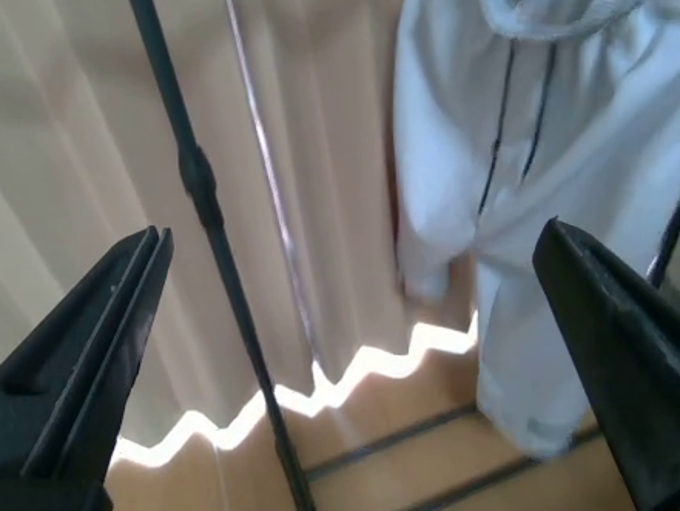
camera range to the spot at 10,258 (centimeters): 70.4
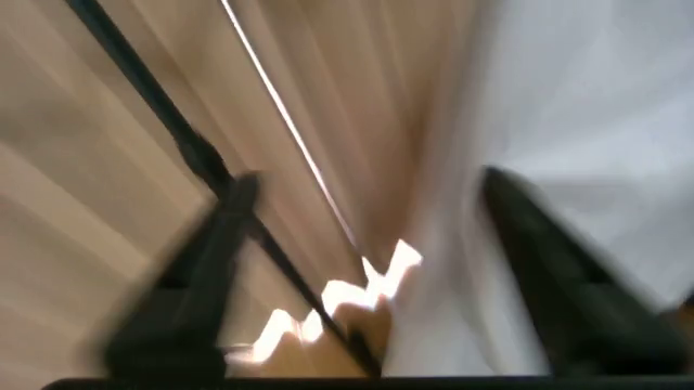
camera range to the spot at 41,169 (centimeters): 50.6
